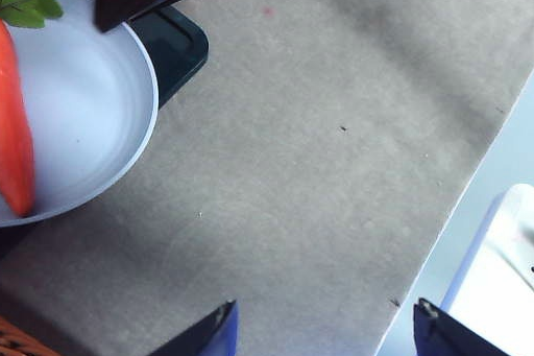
(1) How much left-right adjustment before the fingers are lined up with the carrot?
Solution: 20.5 cm left
(2) if the hand moves 10 cm straight ahead, does it still fall short of the carrot
Return a boolean.
Solution: true
(3) How far do I shift left or right to line up with the green vegetable @ (21, 5)?
Solution: 21.8 cm left
(4) What's the remaining forward stroke to the green vegetable @ (21, 5)?
Solution: 25.5 cm
